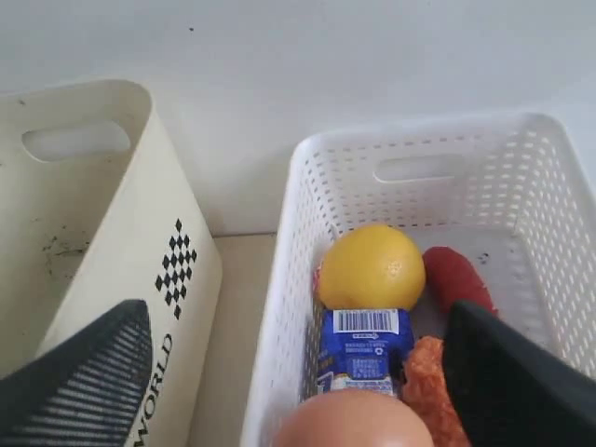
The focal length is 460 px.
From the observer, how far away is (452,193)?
11.48 inches

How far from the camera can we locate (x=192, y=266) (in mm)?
268

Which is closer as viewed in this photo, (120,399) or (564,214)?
(120,399)

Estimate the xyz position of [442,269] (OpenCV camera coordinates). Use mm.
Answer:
(85, 37, 268)

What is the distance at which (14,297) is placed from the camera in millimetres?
338

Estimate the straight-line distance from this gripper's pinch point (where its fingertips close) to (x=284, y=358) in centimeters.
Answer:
9.6

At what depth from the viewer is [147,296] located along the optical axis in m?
0.214

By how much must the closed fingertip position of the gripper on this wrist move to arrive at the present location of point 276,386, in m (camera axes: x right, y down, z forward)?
(-0.010, 0.043, 0.076)

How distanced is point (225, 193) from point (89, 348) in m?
0.238

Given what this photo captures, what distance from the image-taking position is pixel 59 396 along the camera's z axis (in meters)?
0.076

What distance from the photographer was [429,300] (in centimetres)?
27.3

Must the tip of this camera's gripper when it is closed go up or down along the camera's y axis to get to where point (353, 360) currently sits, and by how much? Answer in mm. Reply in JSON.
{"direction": "down", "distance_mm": 39}

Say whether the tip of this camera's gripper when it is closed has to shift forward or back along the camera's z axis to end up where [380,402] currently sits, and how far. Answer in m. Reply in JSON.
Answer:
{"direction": "forward", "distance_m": 0.048}

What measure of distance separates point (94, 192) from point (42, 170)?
0.117 feet

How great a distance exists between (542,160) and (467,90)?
5.7cm

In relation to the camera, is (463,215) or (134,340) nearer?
(134,340)

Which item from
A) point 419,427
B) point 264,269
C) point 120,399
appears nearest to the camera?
point 120,399

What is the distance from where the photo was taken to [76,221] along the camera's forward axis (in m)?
0.352

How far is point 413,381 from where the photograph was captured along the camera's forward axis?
195 mm

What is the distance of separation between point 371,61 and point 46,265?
291 mm

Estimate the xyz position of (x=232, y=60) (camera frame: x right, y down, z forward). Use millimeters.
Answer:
(-34, -78, 248)

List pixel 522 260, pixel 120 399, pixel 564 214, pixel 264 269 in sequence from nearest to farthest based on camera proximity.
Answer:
pixel 120 399 < pixel 564 214 < pixel 522 260 < pixel 264 269

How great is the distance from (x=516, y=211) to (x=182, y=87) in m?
0.216

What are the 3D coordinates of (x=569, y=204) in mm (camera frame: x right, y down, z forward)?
(131, 0, 222)

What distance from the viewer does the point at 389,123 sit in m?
0.266

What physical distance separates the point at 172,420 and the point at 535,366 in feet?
0.660

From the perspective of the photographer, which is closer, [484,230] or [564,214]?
[564,214]
